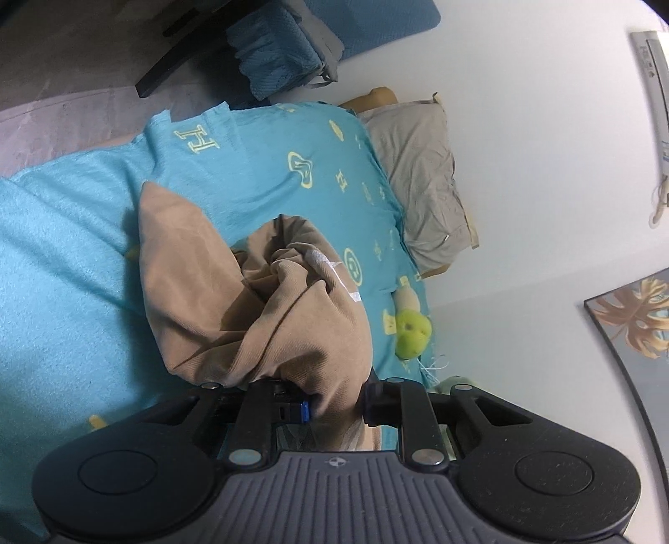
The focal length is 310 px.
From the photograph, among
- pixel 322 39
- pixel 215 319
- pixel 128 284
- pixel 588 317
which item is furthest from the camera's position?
pixel 588 317

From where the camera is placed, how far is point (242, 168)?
32.6 cm

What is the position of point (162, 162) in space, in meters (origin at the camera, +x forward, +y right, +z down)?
(0.211, -0.143, -0.107)

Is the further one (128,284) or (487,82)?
(487,82)

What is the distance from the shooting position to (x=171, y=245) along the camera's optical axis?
0.143 metres

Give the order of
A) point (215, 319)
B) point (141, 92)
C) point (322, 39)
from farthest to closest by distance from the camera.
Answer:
point (322, 39)
point (141, 92)
point (215, 319)

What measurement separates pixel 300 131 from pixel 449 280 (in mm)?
1166

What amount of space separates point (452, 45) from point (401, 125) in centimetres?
51.6

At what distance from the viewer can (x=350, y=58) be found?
1099mm

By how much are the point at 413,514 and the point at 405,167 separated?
1.212m

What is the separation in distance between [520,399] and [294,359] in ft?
3.887

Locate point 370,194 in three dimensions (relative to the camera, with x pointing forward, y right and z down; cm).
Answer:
(88.8, 9.5, -28.7)

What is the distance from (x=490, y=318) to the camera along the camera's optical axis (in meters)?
1.371

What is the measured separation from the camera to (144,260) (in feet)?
0.454

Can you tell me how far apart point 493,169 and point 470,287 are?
23.62 inches

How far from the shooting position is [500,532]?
36 mm

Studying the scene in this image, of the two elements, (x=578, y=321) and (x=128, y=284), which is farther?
(x=578, y=321)

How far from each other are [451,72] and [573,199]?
0.836m

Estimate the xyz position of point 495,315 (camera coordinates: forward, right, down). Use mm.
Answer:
(1372, 757, 109)

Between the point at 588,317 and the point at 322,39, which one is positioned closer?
the point at 322,39

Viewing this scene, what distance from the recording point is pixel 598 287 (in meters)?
1.134

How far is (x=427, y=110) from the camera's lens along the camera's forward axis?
105.5 cm

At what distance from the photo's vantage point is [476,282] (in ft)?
4.820
